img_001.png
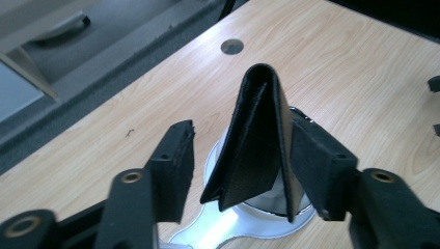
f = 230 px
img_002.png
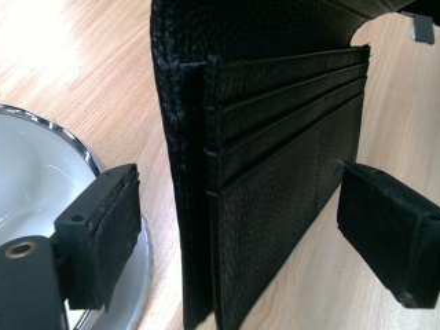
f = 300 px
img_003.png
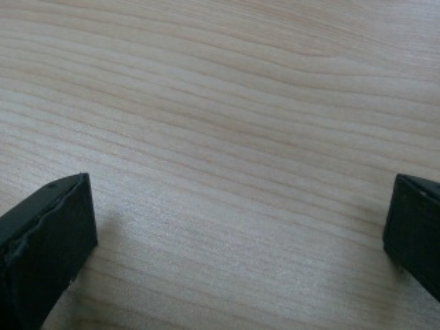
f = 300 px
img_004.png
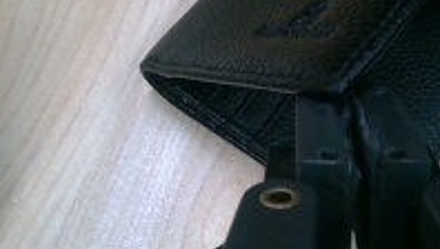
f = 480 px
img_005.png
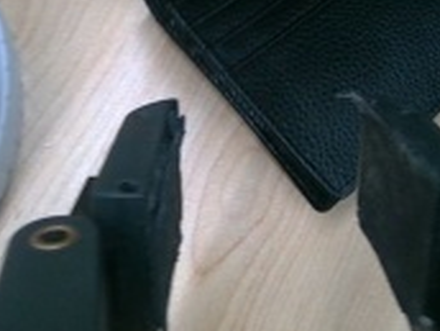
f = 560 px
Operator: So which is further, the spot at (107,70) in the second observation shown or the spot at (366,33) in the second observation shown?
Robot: The spot at (366,33) in the second observation shown.
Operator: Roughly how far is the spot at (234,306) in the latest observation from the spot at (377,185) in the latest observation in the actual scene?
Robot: Approximately 8.8 centimeters.
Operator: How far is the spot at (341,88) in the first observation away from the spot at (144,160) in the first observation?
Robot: Approximately 35.8 centimeters.
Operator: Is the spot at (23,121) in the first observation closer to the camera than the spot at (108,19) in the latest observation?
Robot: No.
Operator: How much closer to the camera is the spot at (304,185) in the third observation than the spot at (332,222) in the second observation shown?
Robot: 12.9 centimeters.
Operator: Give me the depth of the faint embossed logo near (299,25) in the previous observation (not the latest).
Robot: Approximately 10.8 centimeters.
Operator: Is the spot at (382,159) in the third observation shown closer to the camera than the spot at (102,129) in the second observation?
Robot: Yes.
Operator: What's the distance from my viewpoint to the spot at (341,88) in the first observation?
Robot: Approximately 39.0 centimeters.
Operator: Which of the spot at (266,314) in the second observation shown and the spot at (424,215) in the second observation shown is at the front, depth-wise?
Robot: The spot at (424,215) in the second observation shown.
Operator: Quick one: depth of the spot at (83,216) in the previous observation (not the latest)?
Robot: Approximately 16.0 centimeters.
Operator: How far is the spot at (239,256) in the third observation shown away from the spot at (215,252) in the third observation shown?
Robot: Approximately 0.8 centimeters.
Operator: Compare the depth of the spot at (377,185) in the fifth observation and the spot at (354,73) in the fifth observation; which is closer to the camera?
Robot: The spot at (377,185) in the fifth observation.
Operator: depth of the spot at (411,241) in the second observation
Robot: Approximately 7.1 centimeters.
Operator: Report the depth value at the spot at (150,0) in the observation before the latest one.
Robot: Approximately 18.0 centimeters.
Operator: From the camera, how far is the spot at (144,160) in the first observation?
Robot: Approximately 36.6 centimeters.
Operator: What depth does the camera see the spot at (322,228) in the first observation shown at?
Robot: Approximately 28.8 centimeters.
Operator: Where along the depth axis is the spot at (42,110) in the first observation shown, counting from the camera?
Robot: Approximately 120.2 centimeters.
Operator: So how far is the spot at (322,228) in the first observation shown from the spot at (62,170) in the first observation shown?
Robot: Approximately 40.8 centimeters.
